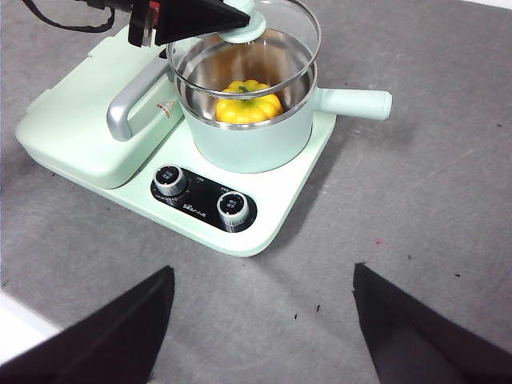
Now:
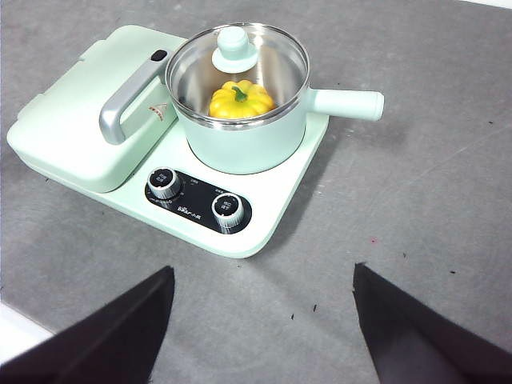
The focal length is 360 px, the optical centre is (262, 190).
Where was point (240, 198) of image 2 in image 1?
[245, 196]
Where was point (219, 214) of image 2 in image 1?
[224, 213]
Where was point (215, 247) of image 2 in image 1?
[220, 245]
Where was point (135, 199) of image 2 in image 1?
[141, 196]
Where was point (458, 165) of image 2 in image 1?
[465, 167]
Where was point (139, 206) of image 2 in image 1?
[145, 202]
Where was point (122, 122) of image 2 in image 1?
[129, 119]
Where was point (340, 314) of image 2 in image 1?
[343, 314]
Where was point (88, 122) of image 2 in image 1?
[95, 118]
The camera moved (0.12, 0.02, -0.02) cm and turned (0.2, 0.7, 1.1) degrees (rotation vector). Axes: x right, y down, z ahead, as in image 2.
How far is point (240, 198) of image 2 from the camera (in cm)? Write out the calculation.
Same point in image 1: (245, 196)
Lens distortion: small
Without the rotation = (245, 196) rotated by (-0.2, -0.7, -1.1) degrees = (241, 198)
Disparity in x = 241 − 240 = 1 px, too small to triangulate
Estimated depth ≈ 40.7 cm
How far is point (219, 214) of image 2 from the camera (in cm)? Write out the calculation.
Same point in image 1: (224, 213)
Lens distortion: small
Without the rotation = (224, 213) rotated by (-0.2, -0.7, -1.1) degrees = (220, 215)
Disparity in x = 220 − 219 = 1 px, too small to triangulate
Estimated depth ≈ 38.0 cm
